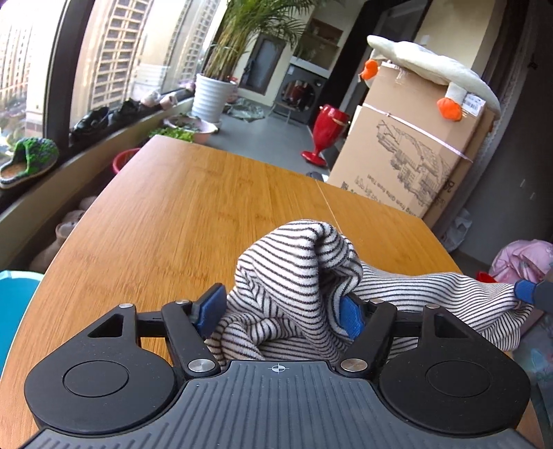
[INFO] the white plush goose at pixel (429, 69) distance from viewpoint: 582 millimeters
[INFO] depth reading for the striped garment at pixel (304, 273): 119 millimeters
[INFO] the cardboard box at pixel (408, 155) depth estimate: 770 millimeters
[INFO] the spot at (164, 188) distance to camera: 247 millimeters
